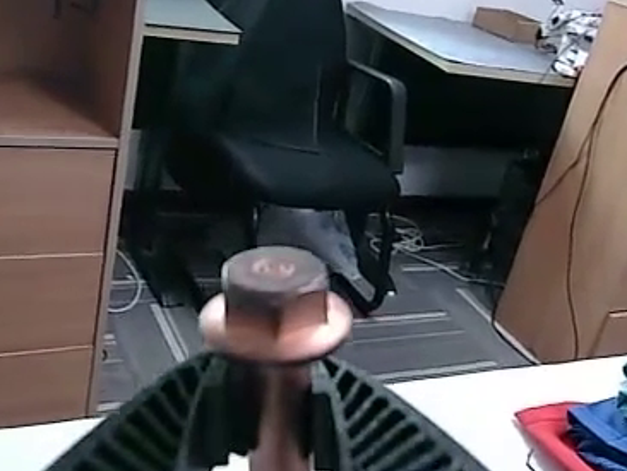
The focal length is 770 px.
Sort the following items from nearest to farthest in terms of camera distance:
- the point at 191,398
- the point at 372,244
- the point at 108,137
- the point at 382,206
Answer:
the point at 191,398, the point at 108,137, the point at 382,206, the point at 372,244

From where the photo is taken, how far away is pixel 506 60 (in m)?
1.971

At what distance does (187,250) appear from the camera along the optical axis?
1995mm

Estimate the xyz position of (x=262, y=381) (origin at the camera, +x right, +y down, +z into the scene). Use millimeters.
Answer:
(-8, 22, 117)

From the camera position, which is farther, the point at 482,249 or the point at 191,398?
the point at 482,249

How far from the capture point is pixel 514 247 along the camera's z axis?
7.331 ft

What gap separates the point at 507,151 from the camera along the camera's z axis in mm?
2624

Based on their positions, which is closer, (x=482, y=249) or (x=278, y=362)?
(x=278, y=362)

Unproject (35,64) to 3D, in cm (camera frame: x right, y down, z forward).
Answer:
(-46.4, -28.5, 129.0)

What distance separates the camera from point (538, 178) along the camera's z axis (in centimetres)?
221.2

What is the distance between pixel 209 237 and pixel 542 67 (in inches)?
38.52

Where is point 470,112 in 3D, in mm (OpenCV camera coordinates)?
(497, -391, 2450)

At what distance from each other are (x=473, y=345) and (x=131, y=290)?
0.827m

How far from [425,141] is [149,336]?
117.3cm

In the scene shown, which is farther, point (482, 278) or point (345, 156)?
point (482, 278)

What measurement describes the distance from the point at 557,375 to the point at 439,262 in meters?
1.591

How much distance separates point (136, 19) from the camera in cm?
108.5

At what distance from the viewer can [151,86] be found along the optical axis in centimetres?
185.1

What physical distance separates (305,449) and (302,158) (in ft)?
5.596

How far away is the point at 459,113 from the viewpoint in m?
2.439

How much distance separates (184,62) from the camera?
5.782 feet

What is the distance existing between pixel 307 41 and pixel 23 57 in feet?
2.743

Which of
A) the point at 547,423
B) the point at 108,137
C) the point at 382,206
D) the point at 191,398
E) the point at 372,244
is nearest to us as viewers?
the point at 191,398
